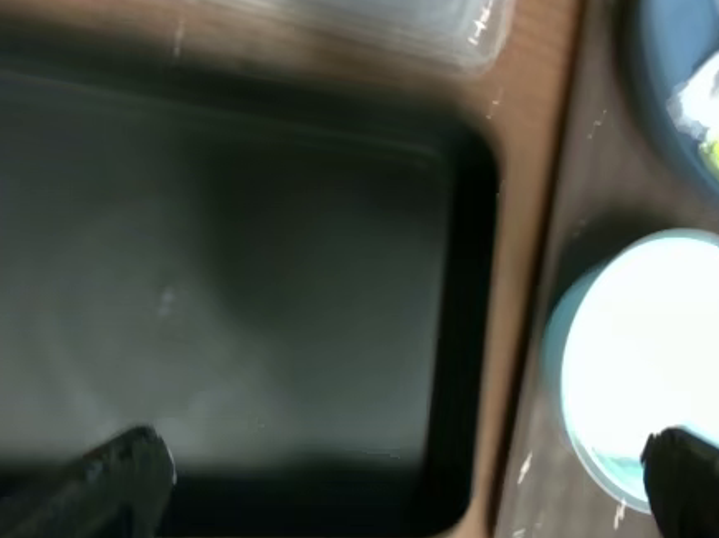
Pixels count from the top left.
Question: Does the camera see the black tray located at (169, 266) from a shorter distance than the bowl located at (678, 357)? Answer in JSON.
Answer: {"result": true}

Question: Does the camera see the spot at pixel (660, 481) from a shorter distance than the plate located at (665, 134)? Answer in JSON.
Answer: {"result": true}

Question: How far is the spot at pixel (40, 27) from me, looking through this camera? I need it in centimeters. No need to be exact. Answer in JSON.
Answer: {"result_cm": 23}

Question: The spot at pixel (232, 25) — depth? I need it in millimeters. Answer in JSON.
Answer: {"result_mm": 249}

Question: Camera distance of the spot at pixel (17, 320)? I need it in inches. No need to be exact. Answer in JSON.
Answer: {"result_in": 9}

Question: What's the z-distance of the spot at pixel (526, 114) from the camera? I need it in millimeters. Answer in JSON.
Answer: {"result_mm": 275}

